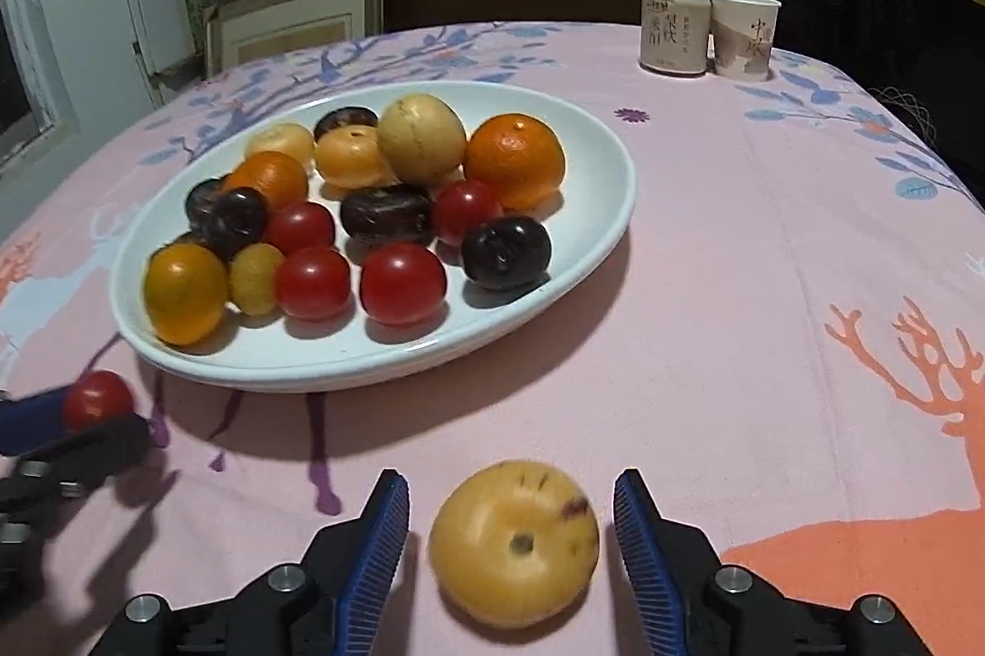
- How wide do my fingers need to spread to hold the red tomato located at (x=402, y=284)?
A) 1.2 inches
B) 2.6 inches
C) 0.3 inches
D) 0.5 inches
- A) 1.2 inches
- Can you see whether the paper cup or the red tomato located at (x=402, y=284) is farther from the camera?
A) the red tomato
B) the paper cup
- B) the paper cup
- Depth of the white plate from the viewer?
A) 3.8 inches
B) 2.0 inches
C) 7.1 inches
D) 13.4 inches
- C) 7.1 inches
